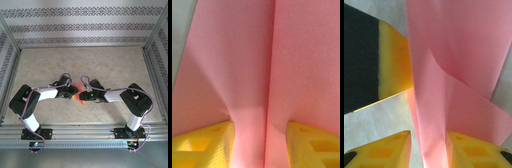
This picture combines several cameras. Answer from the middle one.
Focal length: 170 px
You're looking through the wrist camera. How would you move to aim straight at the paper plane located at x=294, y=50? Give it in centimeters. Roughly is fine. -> 2 to the right, 4 up
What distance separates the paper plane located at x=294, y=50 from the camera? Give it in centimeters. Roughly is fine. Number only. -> 9
